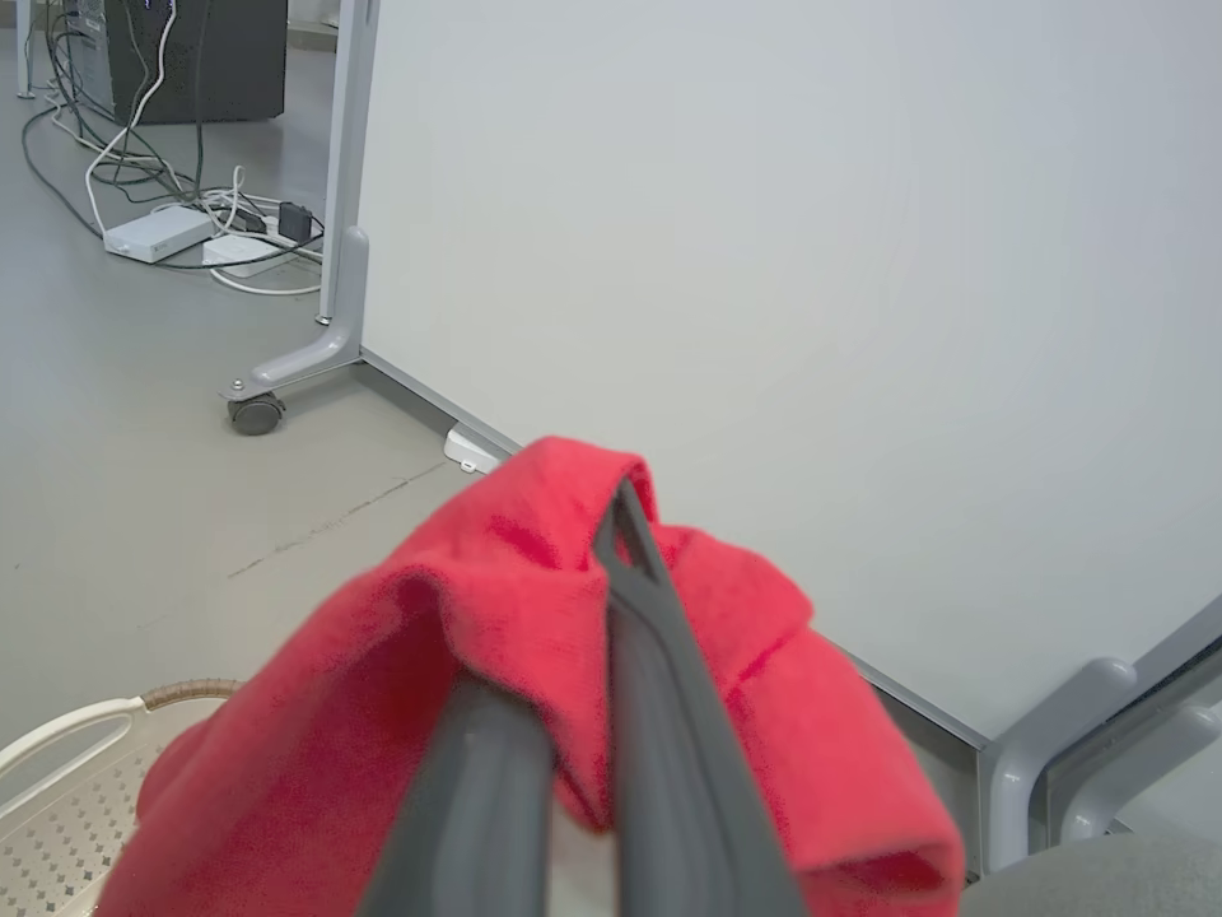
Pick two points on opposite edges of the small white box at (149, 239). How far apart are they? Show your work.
True size: about 18.0 cm
Endpoints: (114, 252), (208, 218)
Size in pixels = sqrt((208 - 114)^2 + (252 - 218)^2) = 100 px
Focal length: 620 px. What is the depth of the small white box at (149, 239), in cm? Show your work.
Distance = focal length * true size / size in pixels = 620 * 18.0 / 100 = 111.6 cm
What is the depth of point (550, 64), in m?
0.60
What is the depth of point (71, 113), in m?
1.46
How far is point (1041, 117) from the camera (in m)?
0.43
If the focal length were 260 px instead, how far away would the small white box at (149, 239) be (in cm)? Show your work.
Distance = focal length * true size / size in pixels = 260 * 18.0 / 100 = 46.8 cm
